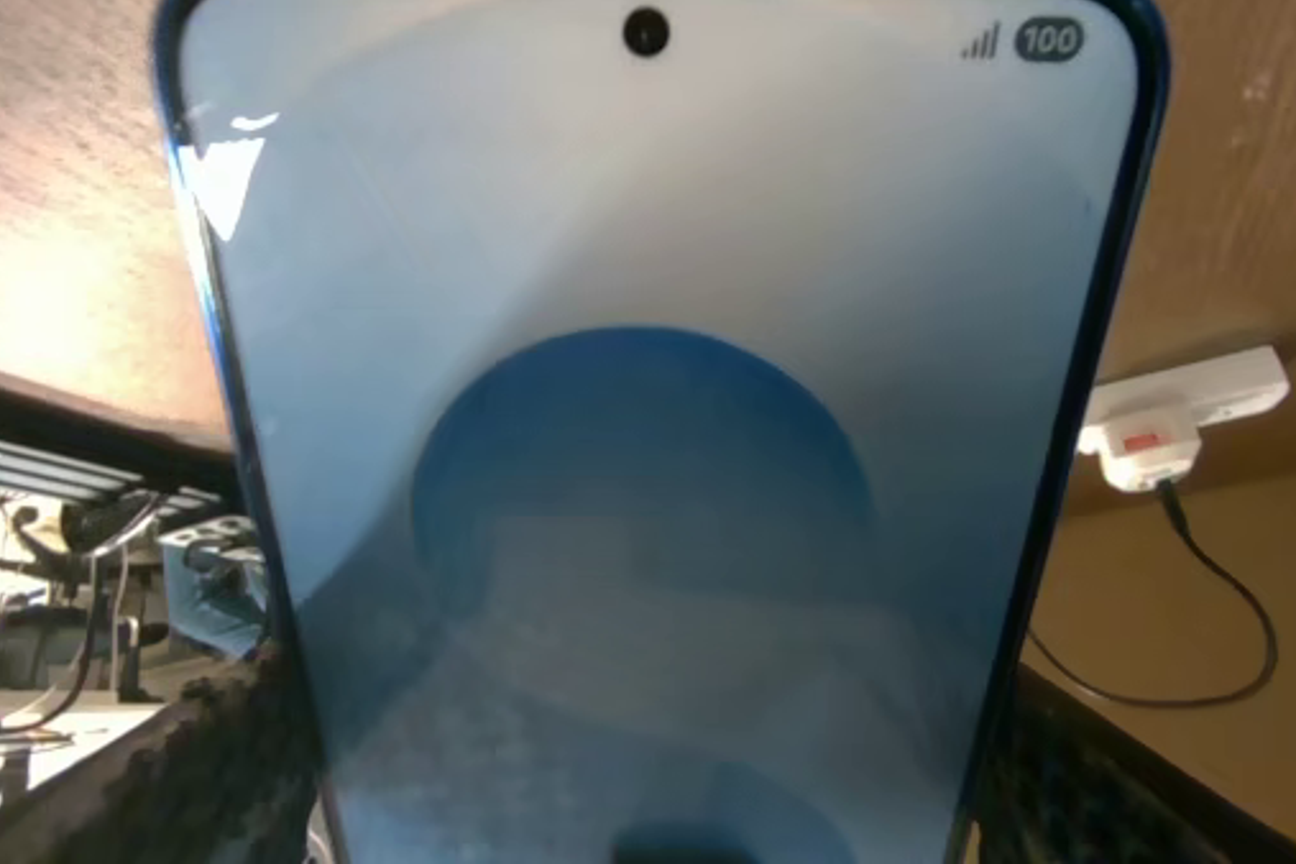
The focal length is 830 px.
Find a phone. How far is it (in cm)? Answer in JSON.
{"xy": [655, 226], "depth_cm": 6.6}
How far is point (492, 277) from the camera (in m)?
0.068
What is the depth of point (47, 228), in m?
0.261
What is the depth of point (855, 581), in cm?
7.9
